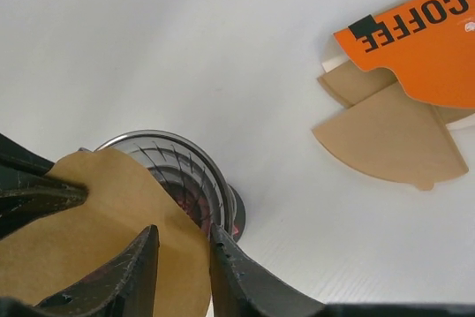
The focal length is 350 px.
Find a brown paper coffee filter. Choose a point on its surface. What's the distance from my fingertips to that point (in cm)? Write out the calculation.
Where the fingertips would meet: pixel (183, 232), depth ≈ 14.9 cm
Brown paper coffee filter: pixel (391, 138), depth ≈ 35.6 cm
Ahead = object depth − fingertip depth = 35.6 − 14.9 = 20.7 cm
Right of the fingertips ≈ 21.1 cm
Down from the fingertips ≈ -7.0 cm
Distance = √(ahead² + right² + down²) = √(20.7² + 21.1² + (-7.0)²) = 30.4 cm
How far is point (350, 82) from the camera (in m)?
0.374
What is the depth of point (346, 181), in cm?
37.4
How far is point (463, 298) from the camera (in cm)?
34.0
